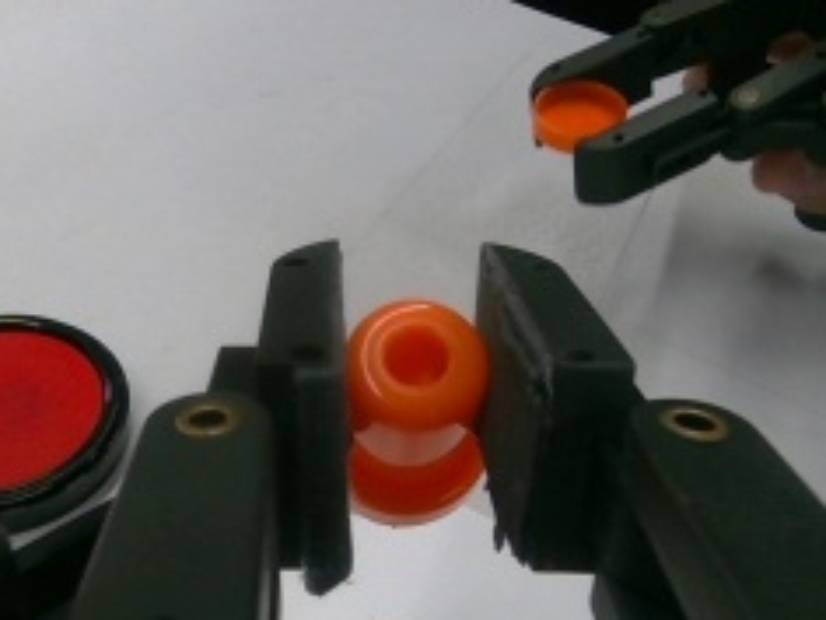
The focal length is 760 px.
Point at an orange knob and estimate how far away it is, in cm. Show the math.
Position in the image: (414, 348)
Edges: (418, 302), (418, 520)
Size in the image = 520 - 302 = 218 px
Physical size: about 2.9 cm
Depth = focal length * physical size / size in the image = 760 * 2.9 / 218 = 10.1 cm
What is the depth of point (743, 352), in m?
0.29
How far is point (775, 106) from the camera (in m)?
0.20
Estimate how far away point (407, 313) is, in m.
0.10
